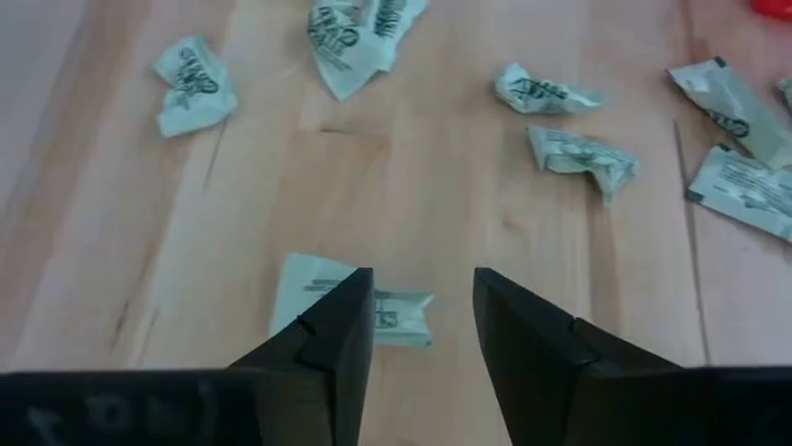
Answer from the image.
- L/R of the pale green-and-white packet seen at (571, 154) w.r.t. gripper: Right
- camera depth of the pale green-and-white packet seen at (571, 154): 7 inches
- the pale green-and-white packet seen at (571, 154) vertical displacement from gripper boresight, wrist camera: Up by 1 inch
